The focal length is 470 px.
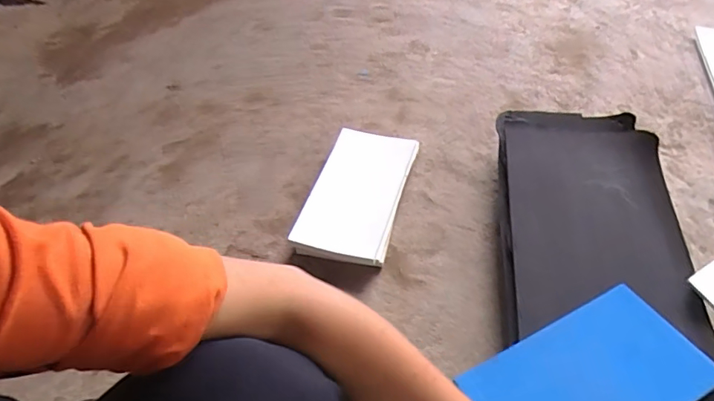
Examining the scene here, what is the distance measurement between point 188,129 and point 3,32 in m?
0.918

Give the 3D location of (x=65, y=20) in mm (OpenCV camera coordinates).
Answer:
(-893, -552, 1435)

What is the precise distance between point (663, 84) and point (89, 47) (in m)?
1.469

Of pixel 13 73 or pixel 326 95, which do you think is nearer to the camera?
pixel 326 95

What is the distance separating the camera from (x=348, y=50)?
1218mm

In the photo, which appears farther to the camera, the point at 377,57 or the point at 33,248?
the point at 377,57

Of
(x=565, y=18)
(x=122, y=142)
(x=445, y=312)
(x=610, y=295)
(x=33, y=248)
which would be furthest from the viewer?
(x=565, y=18)

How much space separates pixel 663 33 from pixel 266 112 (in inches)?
38.66

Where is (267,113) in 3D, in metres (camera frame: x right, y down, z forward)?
(-0.205, -0.201, 1.082)

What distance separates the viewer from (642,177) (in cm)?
76.4

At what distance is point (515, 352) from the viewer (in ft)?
1.880

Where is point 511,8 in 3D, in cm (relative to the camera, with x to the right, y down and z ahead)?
(42.5, -52.8, 129.2)

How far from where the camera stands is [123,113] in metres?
1.120

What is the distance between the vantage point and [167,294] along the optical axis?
0.237 meters

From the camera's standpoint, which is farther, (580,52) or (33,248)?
(580,52)

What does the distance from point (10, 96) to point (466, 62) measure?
1.206 metres

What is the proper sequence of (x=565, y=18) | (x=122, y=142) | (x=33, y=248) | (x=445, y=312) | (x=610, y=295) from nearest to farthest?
(x=33, y=248) → (x=610, y=295) → (x=445, y=312) → (x=122, y=142) → (x=565, y=18)

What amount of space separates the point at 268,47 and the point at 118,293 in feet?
3.647

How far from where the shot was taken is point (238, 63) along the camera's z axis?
1.216m

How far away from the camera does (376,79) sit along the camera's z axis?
1127 millimetres

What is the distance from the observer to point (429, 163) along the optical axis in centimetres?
92.9

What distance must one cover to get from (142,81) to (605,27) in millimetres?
1198

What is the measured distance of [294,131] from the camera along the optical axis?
1027 millimetres
